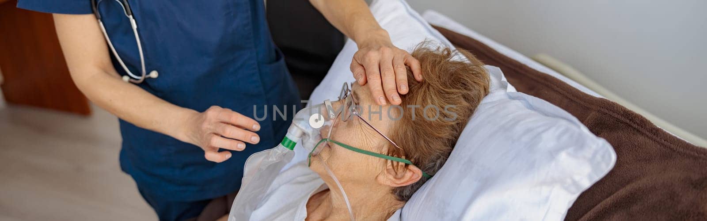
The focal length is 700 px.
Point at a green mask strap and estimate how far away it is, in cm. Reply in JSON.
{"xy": [365, 152], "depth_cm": 88.5}
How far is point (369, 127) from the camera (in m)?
0.883
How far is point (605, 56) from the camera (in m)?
0.983
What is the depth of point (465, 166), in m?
0.822
